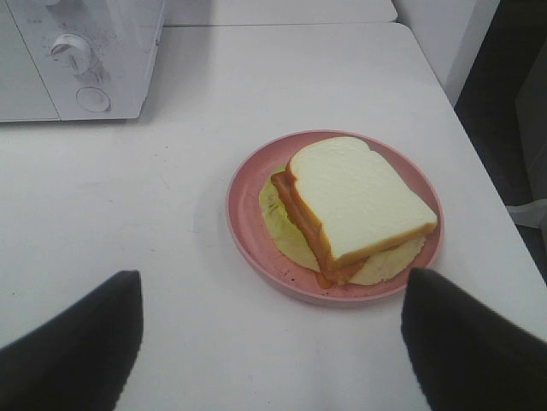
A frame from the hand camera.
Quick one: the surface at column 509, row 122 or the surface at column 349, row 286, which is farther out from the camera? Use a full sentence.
For the surface at column 349, row 286 versus the surface at column 509, row 122, the deeper object is the surface at column 509, row 122.
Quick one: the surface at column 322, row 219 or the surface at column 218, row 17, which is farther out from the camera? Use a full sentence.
For the surface at column 218, row 17 versus the surface at column 322, row 219, the deeper object is the surface at column 218, row 17.
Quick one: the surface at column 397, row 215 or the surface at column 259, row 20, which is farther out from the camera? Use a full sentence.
For the surface at column 259, row 20 versus the surface at column 397, row 215, the deeper object is the surface at column 259, row 20.
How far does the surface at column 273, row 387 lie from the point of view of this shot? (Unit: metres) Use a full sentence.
The camera is separated from the surface at column 273, row 387 by 0.337 m.
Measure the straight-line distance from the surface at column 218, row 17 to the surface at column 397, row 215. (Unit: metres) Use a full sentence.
Taking depth into account, the surface at column 218, row 17 and the surface at column 397, row 215 are 0.488 m apart.
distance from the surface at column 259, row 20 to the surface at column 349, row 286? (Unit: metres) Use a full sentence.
The distance from the surface at column 259, row 20 to the surface at column 349, row 286 is 0.490 m.
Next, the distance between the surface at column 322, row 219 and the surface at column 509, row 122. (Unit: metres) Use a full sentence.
The estimated distance from the surface at column 509, row 122 to the surface at column 322, row 219 is 1.522 m.
